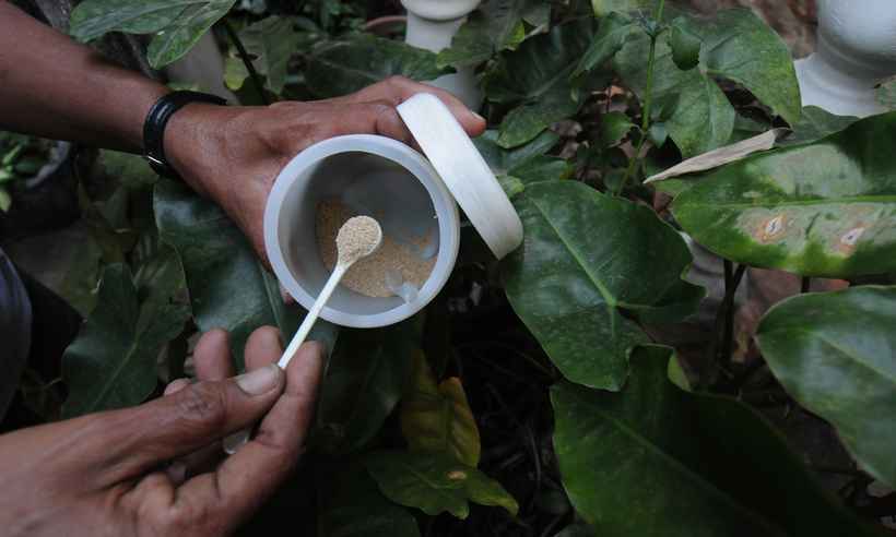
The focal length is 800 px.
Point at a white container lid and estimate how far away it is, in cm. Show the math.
Position in the image: (463, 171)
Edge pixels: (413, 97), (516, 248)
Apparent size = √((516 - 413)² + (248 - 97)²) = 183 px
Real size ≈ 6.8 cm
Depth = focal length × real size / apparent size = 800 × 6.8 / 183 = 29.7 cm
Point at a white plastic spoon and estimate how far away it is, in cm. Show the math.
Position in the image: (348, 255)
Edge pixels: (227, 452), (372, 218)
Apparent size = √((372 - 227)² + (452 - 218)²) = 275 px
Real size ≈ 11.4 cm
Depth = focal length × real size / apparent size = 800 × 11.4 / 275 = 33.2 cm
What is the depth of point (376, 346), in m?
0.381
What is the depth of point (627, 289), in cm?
33.1
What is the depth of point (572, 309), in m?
0.331
